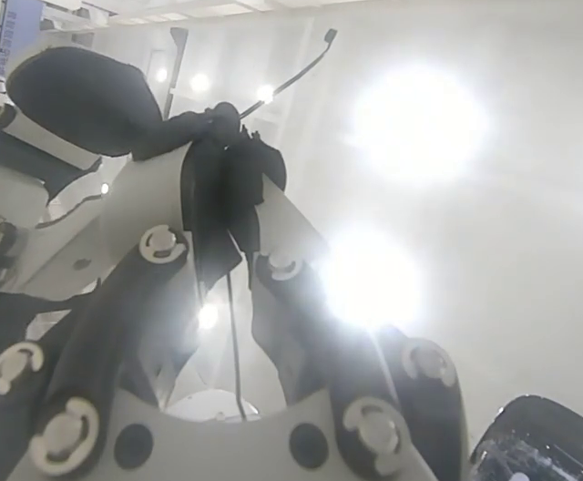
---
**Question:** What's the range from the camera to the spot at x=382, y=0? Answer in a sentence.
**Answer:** The spot at x=382, y=0 is at a depth of 4.21 m.

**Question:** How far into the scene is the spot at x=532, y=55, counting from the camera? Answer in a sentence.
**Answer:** The camera is separated from the spot at x=532, y=55 by 3.47 m.

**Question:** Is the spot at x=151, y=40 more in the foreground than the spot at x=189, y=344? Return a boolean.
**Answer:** False

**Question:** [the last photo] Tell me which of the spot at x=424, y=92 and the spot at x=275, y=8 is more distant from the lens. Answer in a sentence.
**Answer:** Of the spot at x=424, y=92 and the spot at x=275, y=8, the one sitting further away is the spot at x=275, y=8.

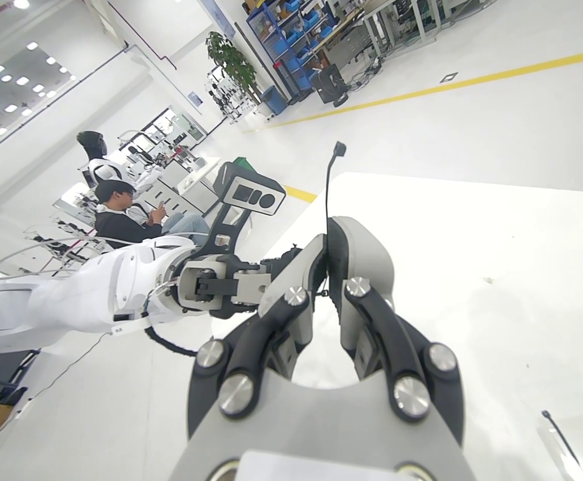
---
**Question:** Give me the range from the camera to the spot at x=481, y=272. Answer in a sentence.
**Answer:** The range from the camera to the spot at x=481, y=272 is 0.29 m.

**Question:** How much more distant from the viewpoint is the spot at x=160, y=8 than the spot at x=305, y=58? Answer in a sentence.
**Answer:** The distance from the camera to the spot at x=160, y=8 minus the distance to the spot at x=305, y=58 comes out to 0.87 m.

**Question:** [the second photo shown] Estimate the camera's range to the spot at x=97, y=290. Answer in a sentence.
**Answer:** The distance between the lens and the spot at x=97, y=290 is 0.34 m.

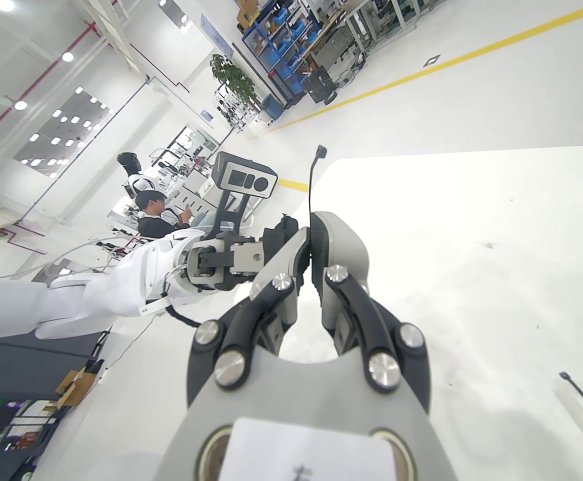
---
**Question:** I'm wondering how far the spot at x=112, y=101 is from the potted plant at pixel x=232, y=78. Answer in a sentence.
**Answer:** The segment joining the potted plant at pixel x=232, y=78 and the spot at x=112, y=101 has a length of 3.00 m.

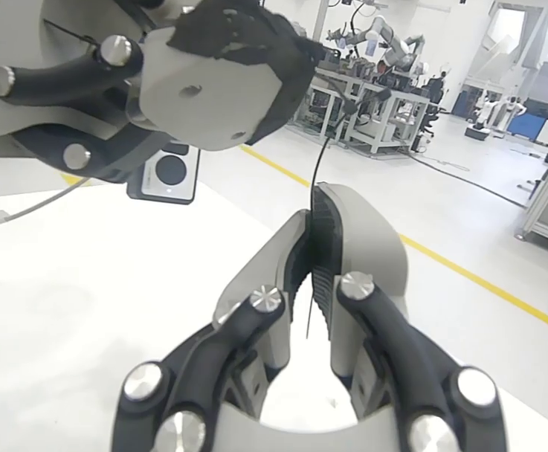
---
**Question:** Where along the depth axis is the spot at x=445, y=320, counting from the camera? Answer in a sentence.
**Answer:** As far as I can tell, the spot at x=445, y=320 is 1.52 m from the camera.

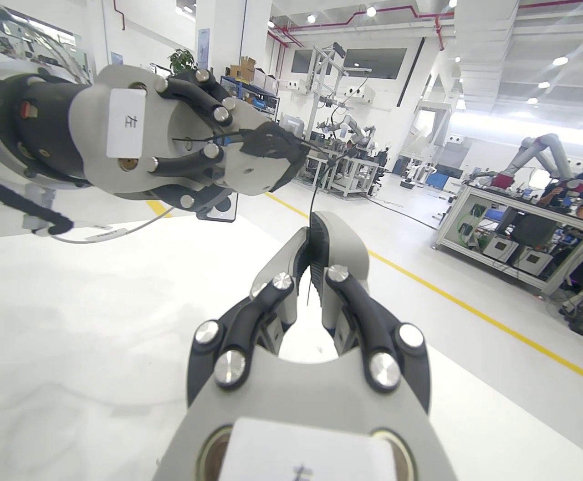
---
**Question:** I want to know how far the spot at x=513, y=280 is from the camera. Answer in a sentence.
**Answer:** The spot at x=513, y=280 appears at a camera distance of 2.51 m.

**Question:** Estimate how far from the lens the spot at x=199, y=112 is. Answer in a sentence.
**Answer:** The photo places the spot at x=199, y=112 at a depth of 0.12 m.

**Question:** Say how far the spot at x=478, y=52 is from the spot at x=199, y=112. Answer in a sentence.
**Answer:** The vector from the spot at x=478, y=52 to the spot at x=199, y=112 has a length of 6.48 m.

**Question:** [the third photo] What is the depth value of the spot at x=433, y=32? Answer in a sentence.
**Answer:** The camera is separated from the spot at x=433, y=32 by 2.26 m.

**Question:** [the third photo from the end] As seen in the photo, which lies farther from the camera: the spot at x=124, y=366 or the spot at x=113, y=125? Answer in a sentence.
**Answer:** Checking the spot at x=124, y=366 against the spot at x=113, y=125, the farther from the camera turns out to be the spot at x=113, y=125.

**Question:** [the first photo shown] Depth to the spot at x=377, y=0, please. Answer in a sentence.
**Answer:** The spot at x=377, y=0 has a depth from the camera of 4.24 m.

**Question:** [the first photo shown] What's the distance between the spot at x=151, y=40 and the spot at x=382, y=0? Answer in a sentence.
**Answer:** As the crow flies, the spot at x=151, y=40 to the spot at x=382, y=0 is 4.15 m.

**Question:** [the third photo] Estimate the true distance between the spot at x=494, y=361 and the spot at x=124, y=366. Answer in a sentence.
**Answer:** The actual distance between the spot at x=494, y=361 and the spot at x=124, y=366 is close to 4.00 m.

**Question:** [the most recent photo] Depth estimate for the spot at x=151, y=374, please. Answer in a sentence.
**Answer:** The camera sees the spot at x=151, y=374 at a depth of 0.25 m.

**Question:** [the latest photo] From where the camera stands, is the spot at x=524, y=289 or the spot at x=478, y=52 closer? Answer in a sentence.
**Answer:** Of the spot at x=478, y=52 and the spot at x=524, y=289, the one nearer the lens is the spot at x=524, y=289.

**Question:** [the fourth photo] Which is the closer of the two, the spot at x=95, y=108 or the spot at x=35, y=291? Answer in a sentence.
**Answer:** Checking the spot at x=95, y=108 against the spot at x=35, y=291, the one with less depth is the spot at x=95, y=108.

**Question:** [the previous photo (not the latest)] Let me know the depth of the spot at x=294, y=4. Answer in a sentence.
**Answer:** The range from the camera to the spot at x=294, y=4 is 5.18 m.

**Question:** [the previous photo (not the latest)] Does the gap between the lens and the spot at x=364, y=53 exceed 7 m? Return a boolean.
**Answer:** False

